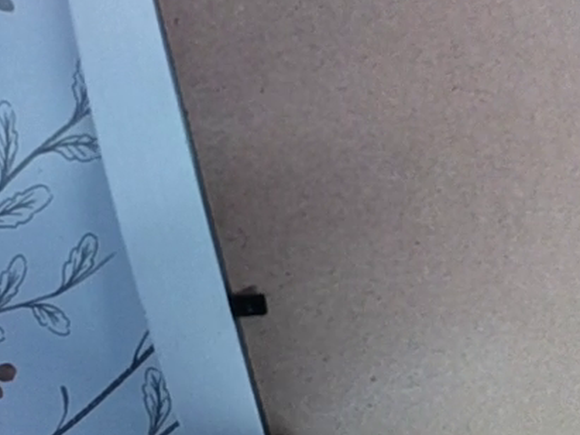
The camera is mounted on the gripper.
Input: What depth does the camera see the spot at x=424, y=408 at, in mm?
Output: Looks like 101 millimeters.
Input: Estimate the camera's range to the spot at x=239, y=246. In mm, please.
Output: I'd estimate 93 millimeters.
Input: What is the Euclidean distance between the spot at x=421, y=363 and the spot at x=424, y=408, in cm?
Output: They're about 1 centimeter apart.
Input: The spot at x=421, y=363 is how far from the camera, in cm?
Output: 10 centimeters from the camera.
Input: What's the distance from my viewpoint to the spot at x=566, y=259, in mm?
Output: Approximately 111 millimeters.
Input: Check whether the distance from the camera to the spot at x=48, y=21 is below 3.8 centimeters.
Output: no
